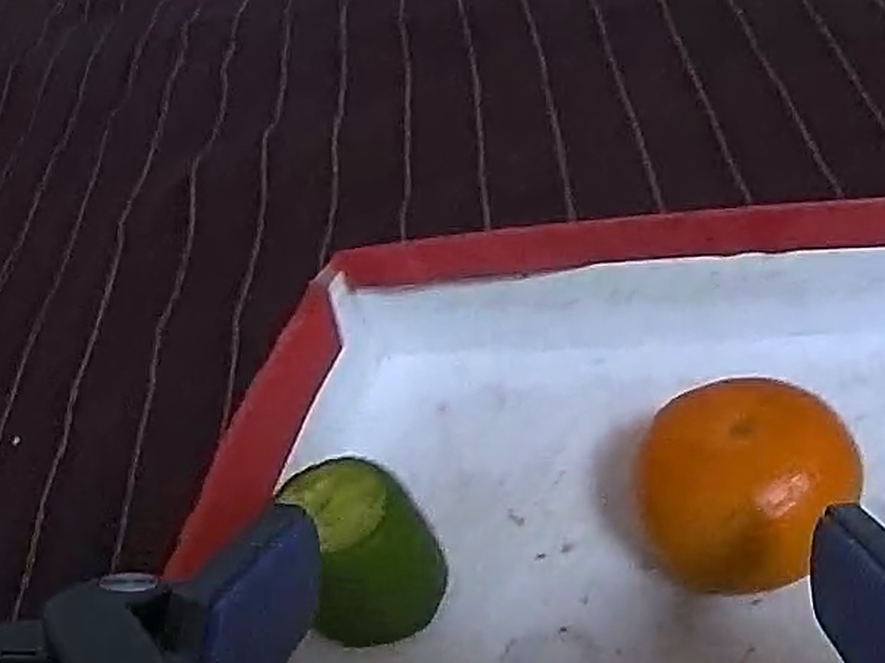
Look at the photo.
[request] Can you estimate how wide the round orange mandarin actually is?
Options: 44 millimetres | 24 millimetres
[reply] 44 millimetres
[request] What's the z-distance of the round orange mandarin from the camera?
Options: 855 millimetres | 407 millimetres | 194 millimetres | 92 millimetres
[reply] 194 millimetres
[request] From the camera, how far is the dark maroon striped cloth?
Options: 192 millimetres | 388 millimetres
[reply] 388 millimetres
